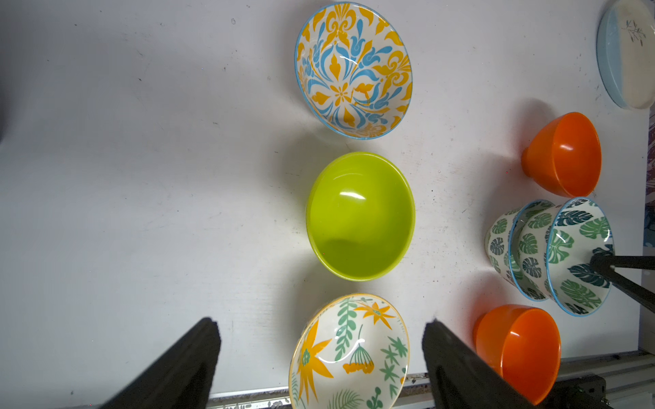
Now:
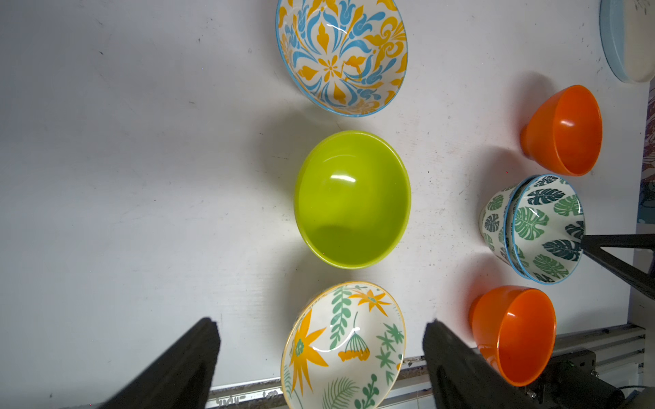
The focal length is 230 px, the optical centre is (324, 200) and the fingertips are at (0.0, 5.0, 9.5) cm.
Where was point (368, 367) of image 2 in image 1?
[372, 380]
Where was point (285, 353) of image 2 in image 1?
[293, 362]
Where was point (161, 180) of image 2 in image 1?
[184, 192]
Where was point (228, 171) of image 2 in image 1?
[245, 185]
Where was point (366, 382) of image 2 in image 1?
[370, 395]
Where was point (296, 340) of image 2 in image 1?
[303, 349]
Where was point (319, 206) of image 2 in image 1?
[329, 220]
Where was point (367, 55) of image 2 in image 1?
[375, 83]
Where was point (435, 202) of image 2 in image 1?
[438, 220]
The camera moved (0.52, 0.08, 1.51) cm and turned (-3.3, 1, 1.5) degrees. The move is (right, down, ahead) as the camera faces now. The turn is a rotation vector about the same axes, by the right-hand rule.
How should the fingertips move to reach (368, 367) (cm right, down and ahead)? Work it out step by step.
In image 1: (372, 380)
Lens distortion: small
With the camera's turn undone = (372, 380) rotated by (3.3, -1, -1.5) degrees = (370, 358)
Parallax in y = 358 - 367 = -9 px, too small to triangulate
Depth by eye ≈ 23.8 cm
Right of the camera ≈ 4.6 cm
Down from the camera ≈ 16.3 cm
From the fingertips = (right, down, depth) - fingertips = (4.6, 16.3, 23.8) - (0.0, 5.0, 9.5) = (4.6, 11.3, 14.3) cm
Would closing now pinch that exact spot? no
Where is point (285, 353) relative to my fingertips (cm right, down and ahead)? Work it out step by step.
In image 1: (293, 362)
Lens distortion: small, but non-square pixels can throw off triangulation
Depth by eye ≈ 18.3 cm
Right of the camera ≈ -3.1 cm
Down from the camera ≈ 11.5 cm
From the fingertips = (right, down, depth) - fingertips = (-3.1, 11.5, 18.3) - (0.0, 5.0, 9.5) = (-3.1, 6.5, 8.8) cm
Would closing now pinch that exact spot? no
